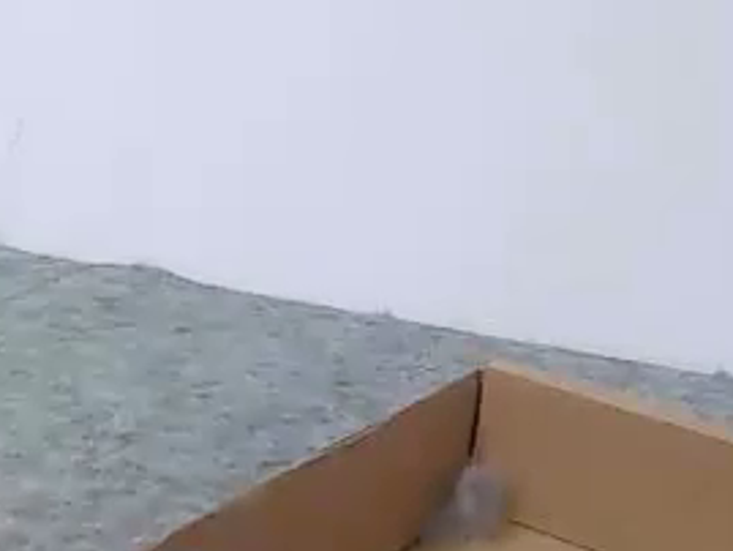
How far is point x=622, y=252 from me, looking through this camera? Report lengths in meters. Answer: 0.461 m
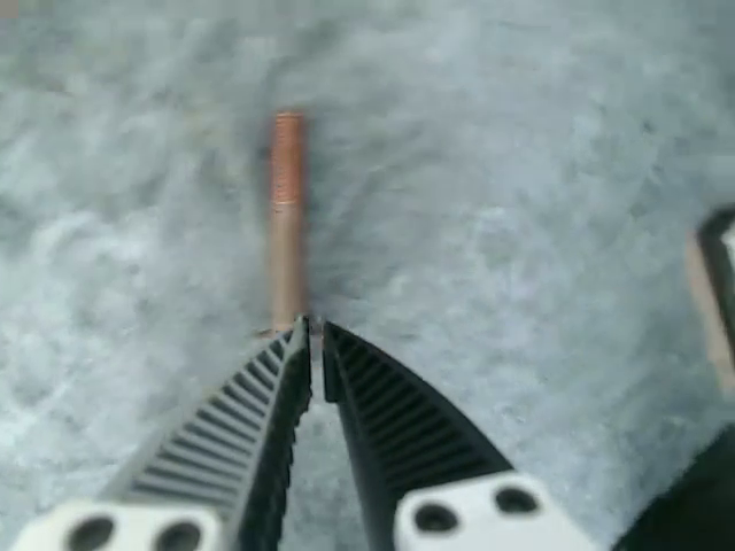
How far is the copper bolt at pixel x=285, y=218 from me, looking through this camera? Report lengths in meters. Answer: 0.150 m
